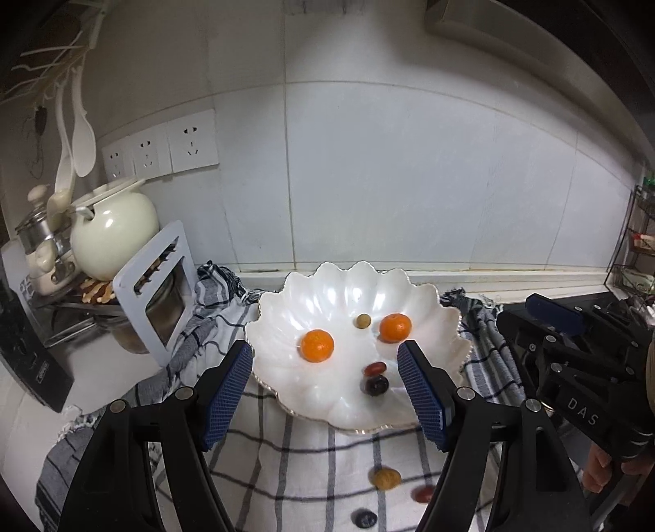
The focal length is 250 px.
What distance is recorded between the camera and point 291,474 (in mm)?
206

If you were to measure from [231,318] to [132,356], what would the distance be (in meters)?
0.199

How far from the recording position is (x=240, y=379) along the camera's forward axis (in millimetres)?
100

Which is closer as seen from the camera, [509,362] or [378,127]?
[509,362]

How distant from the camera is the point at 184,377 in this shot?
0.964 feet

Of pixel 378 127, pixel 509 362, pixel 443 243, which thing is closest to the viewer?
pixel 509 362

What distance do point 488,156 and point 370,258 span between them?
282mm

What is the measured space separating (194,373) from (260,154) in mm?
331

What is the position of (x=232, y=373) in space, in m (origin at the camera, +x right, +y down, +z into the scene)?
(-0.037, 0.039, 0.092)

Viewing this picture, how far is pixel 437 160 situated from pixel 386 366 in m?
0.313

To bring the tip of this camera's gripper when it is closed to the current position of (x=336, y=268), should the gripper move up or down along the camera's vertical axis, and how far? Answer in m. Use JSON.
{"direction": "up", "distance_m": 0.050}

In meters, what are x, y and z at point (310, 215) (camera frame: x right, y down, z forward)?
(-0.022, -0.099, 0.390)

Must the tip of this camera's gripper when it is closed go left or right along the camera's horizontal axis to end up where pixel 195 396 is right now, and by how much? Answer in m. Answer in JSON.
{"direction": "left", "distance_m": 0.045}

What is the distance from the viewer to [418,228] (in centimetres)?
40.1

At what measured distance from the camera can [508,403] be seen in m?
0.230

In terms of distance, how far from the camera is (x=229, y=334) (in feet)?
1.240

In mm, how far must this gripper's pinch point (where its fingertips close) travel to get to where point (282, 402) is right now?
127

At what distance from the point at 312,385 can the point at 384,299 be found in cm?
18.7

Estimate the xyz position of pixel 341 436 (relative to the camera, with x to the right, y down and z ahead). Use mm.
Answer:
(19, 181, 245)

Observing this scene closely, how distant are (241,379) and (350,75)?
1.213 ft

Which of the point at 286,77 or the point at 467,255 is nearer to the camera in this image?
the point at 286,77

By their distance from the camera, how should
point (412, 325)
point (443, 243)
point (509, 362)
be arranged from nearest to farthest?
point (509, 362) → point (412, 325) → point (443, 243)

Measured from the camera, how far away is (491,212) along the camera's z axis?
0.375 metres

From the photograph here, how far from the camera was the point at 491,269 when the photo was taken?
0.446 m

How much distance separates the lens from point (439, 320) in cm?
33.7

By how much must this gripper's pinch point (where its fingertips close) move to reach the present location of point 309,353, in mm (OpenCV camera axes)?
(-19, 63, 184)
